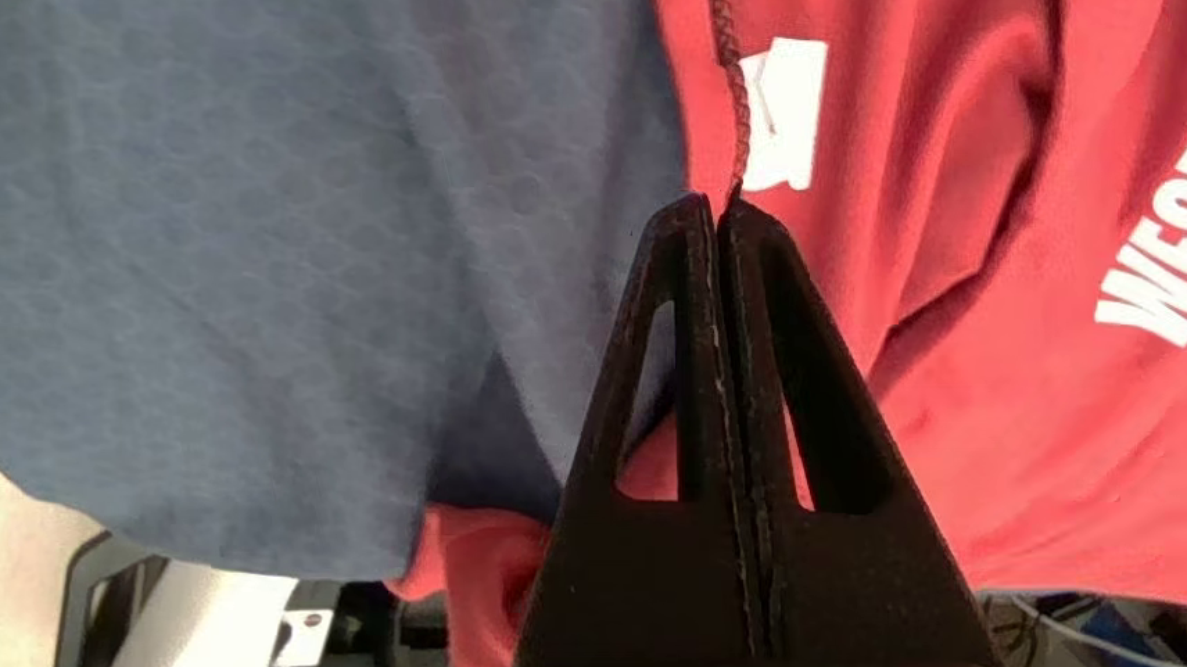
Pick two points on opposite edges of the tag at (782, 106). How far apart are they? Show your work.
True size ≈ 2.6 cm
Endpoints: (782, 38), (782, 182)
Apparent size = 182 - 38 = 144 px
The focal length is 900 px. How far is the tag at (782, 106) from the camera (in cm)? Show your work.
Depth = focal length × true size / apparent size = 900 × 2.6 / 144 = 16.2 cm
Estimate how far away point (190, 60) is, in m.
0.139
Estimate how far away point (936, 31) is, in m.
0.156
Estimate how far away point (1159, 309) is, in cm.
22.4
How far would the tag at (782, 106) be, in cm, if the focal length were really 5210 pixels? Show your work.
Depth = focal length × true size / apparent size = 5210 × 2.6 / 144 = 94.1 cm
